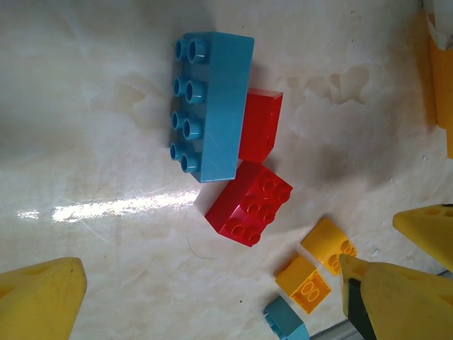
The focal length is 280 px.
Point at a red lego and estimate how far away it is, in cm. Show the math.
Pixel: (248, 205)
Opposite edges: (226, 236), (271, 172)
Size in pixels = √((271 − 226)² + (236 − 172)²) = 78 px
Actual size ≈ 4.6 cm
Depth = focal length × actual size / size in pixels = 280 × 4.6 / 78 = 16.5 cm
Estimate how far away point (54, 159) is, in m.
0.124
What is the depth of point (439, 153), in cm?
29.7
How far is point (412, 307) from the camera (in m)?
0.071
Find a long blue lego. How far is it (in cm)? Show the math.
Pixel: (211, 86)
Opposite edges: (197, 179), (216, 32)
Size in pixels = √((216 − 197)² + (179 − 32)²) = 148 px
Actual size ≈ 6.2 cm
Depth = focal length × actual size / size in pixels = 280 × 6.2 / 148 = 11.7 cm
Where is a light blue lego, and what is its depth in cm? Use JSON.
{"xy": [287, 325], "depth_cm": 23.5}
